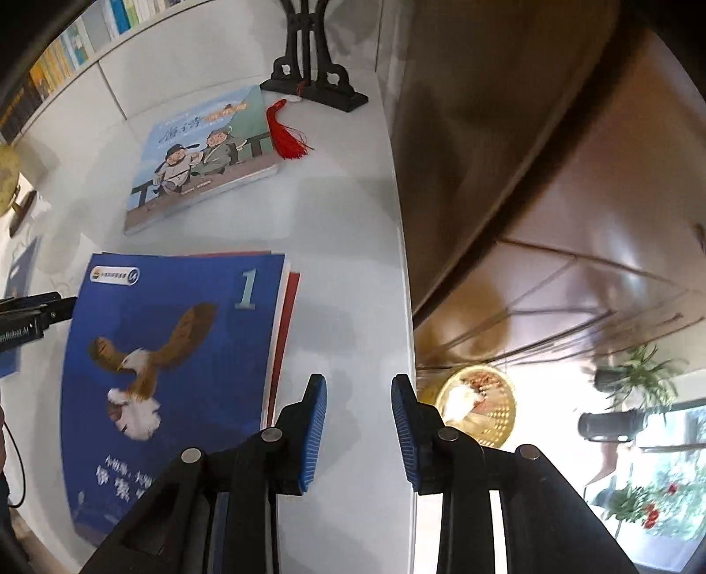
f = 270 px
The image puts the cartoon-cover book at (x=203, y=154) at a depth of 0.211 metres.
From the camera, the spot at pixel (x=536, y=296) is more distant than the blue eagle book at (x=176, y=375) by 0.095 metres.
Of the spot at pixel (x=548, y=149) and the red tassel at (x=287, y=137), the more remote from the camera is the red tassel at (x=287, y=137).
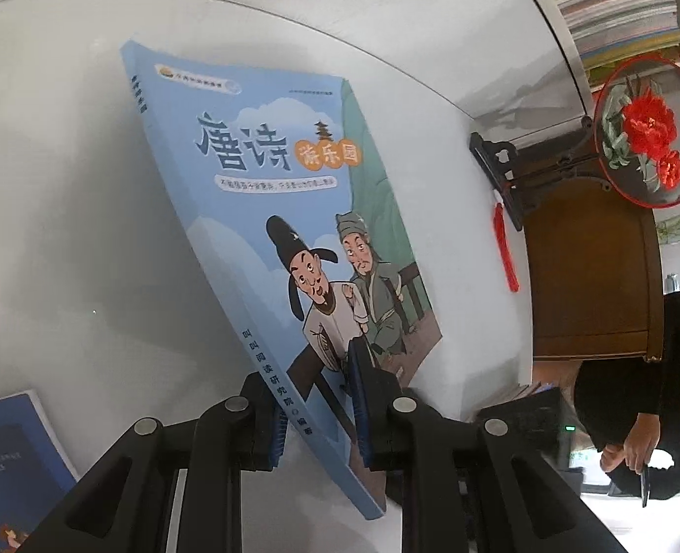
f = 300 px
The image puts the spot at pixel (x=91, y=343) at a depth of 0.095 metres.
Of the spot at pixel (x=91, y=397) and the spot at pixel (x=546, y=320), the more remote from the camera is the spot at pixel (x=546, y=320).
